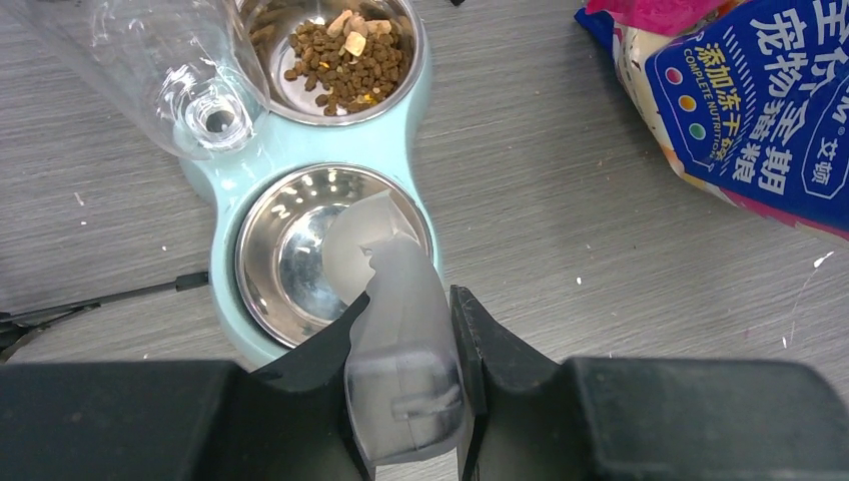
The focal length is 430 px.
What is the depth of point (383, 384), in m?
0.082
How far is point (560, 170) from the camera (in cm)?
35.9
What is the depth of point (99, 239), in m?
0.294
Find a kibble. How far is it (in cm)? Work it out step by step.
Location: (351, 59)
Edges: (307, 78), (398, 38)
Size in pixels = √((398 - 307)² + (78 - 38)²) = 99 px
Physical size ≈ 7.6 cm
Depth = focal length · physical size / size in pixels = 430 · 7.6 / 99 = 33.0 cm
